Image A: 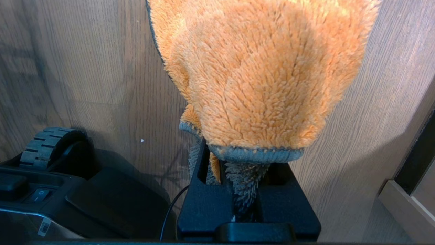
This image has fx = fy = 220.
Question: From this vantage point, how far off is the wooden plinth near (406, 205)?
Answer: about 17.7 inches

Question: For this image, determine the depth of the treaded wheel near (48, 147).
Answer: about 15.8 inches

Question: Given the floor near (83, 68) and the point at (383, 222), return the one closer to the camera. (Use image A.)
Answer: the floor near (83, 68)

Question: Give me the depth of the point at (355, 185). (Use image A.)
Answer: about 19.9 inches

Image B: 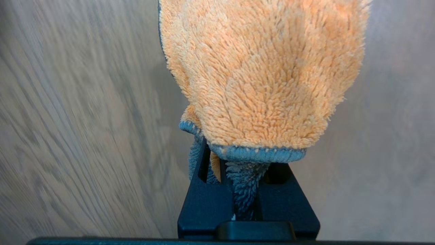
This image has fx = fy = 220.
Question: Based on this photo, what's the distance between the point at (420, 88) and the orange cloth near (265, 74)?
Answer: about 9.7 inches

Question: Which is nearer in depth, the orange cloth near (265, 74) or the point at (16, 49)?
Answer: the orange cloth near (265, 74)

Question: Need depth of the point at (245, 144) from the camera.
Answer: about 2.8 inches

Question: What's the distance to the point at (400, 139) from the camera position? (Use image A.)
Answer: about 17.8 inches

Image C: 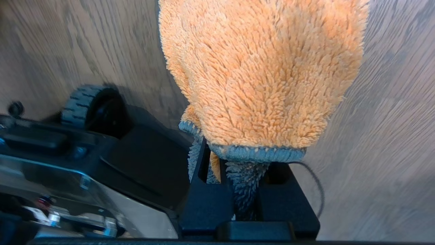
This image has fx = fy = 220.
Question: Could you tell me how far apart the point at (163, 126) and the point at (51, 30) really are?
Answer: about 11.6 inches

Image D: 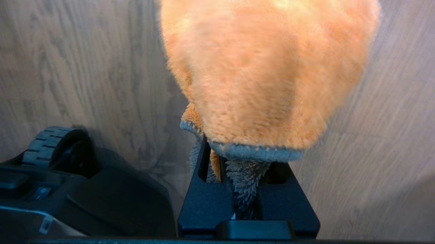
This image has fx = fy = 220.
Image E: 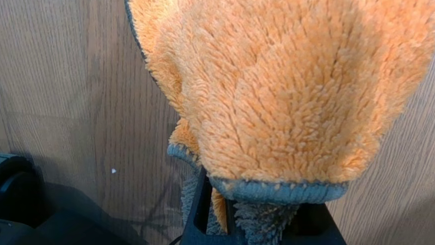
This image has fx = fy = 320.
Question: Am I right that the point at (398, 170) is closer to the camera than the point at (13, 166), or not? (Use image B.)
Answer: yep

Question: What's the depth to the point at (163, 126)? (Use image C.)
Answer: about 21.4 inches

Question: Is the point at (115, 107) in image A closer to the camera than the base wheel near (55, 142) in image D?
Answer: nope

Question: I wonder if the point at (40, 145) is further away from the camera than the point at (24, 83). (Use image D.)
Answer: nope

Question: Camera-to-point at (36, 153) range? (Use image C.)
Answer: about 12.3 inches

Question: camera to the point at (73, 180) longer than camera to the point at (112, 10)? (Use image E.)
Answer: yep

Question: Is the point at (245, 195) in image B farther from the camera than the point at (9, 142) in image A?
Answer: nope

